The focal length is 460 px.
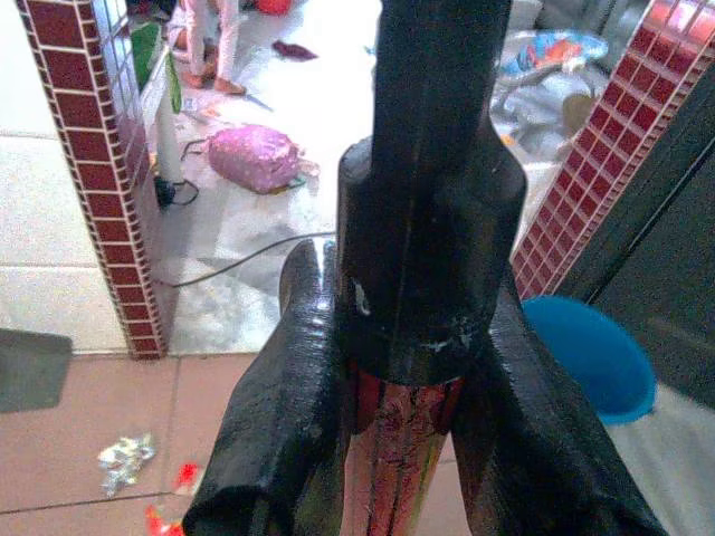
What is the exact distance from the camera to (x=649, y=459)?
3.119 feet

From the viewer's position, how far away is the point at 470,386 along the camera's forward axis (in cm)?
6.9

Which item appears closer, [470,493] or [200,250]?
[470,493]

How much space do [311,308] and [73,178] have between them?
698mm

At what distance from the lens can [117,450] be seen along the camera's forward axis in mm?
769

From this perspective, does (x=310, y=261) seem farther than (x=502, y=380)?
Yes

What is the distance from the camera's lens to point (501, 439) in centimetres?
5.9

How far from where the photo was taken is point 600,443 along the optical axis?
0.057 metres

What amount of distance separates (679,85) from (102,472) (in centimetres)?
115.7

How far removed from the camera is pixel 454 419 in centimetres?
7.7

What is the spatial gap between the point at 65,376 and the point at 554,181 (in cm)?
110.4

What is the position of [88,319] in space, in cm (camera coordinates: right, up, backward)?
(-51.3, -10.2, -85.2)

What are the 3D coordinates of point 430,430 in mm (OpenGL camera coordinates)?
(12, -28, -77)

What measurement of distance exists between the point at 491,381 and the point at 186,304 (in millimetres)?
1072

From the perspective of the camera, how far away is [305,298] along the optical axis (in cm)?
7.7

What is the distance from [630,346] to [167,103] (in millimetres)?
1208

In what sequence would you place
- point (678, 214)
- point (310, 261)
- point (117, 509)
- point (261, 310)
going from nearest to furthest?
point (310, 261) < point (117, 509) < point (678, 214) < point (261, 310)

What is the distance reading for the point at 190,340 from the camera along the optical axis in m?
0.979

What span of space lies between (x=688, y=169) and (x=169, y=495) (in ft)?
3.577

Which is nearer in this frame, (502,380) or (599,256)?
(502,380)

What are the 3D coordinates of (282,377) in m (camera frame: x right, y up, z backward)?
(-0.011, -0.015, -0.061)

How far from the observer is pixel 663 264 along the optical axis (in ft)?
3.125

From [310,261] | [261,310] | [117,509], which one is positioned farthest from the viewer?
[261,310]
